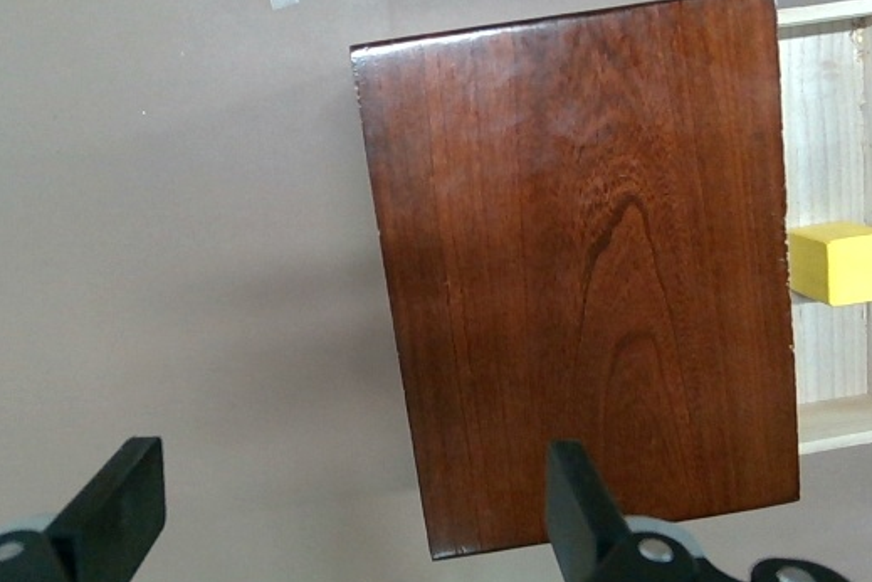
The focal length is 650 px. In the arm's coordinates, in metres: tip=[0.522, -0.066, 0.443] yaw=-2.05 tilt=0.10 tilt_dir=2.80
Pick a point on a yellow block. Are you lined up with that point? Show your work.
Yellow block: pixel (839, 259)
Spot straight below the gripper: (376, 238)
Error right in the image ≈ 0.325 m
Error up in the image ≈ -0.035 m
Image right, in the arm's axes = (cos(yaw), sin(yaw)) = (cos(-2.05), sin(-2.05)) = (-0.461, -0.887)
Image up, in the arm's axes = (-sin(yaw), cos(yaw)) = (0.887, -0.461)
Move = error right * image right + error up * image up = 0.325 * (-0.461, -0.887) + (-0.035) * (0.887, -0.461) = (-0.181, -0.272) m
New position = tip + move = (0.522, -0.066) + (-0.181, -0.272) = (0.341, -0.338) m
Distance to move = sqrt((-0.181)^2 + (-0.272)^2) = 0.327 m
Lined up (within 0.02 m)? 0.327 >= 0.02, so no
